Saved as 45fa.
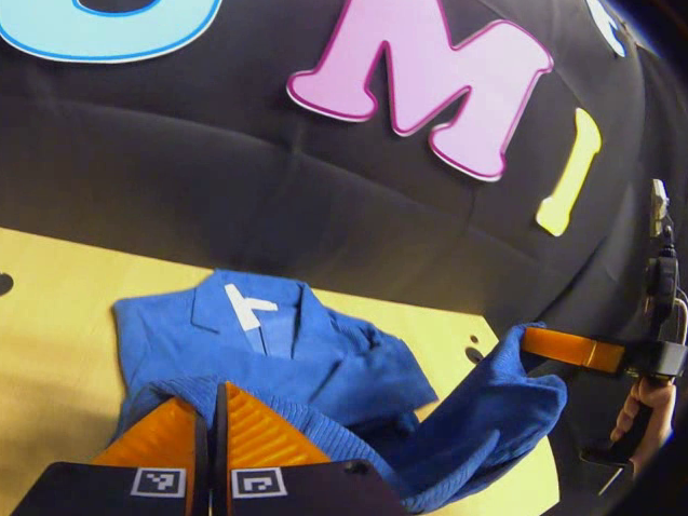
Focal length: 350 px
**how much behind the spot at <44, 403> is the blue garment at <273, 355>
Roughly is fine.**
around 232 mm

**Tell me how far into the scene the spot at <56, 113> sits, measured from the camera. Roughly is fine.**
around 290 mm

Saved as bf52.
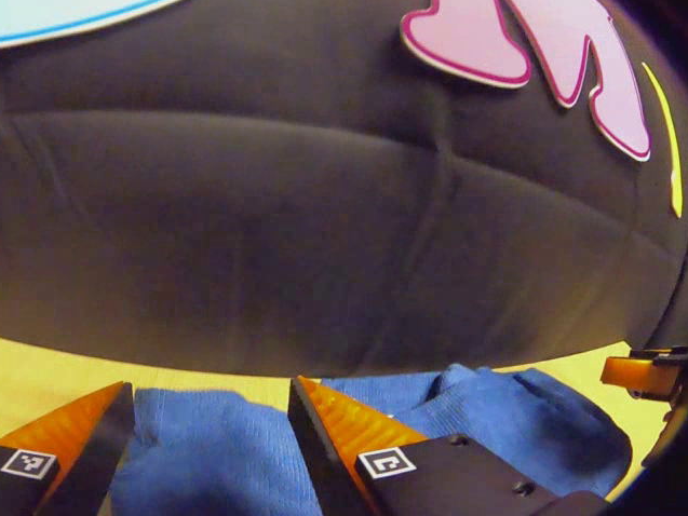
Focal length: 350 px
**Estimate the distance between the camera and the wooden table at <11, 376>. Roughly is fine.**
around 194 mm

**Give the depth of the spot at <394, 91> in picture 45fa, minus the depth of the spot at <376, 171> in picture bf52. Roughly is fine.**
168 mm

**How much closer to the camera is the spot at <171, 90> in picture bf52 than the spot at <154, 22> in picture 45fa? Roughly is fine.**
84 mm

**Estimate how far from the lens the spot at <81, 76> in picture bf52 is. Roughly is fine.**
around 152 mm

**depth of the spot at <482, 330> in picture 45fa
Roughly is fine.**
around 822 mm

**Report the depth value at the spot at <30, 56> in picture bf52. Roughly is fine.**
around 127 mm

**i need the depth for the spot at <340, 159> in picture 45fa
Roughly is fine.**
around 469 mm

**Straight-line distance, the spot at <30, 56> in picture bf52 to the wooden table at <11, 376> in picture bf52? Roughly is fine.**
around 333 mm

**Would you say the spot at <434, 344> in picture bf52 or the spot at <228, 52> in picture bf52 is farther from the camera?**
the spot at <434, 344> in picture bf52

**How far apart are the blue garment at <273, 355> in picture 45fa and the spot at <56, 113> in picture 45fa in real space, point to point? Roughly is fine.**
around 479 mm

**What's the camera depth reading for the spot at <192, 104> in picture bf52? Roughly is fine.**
around 189 mm

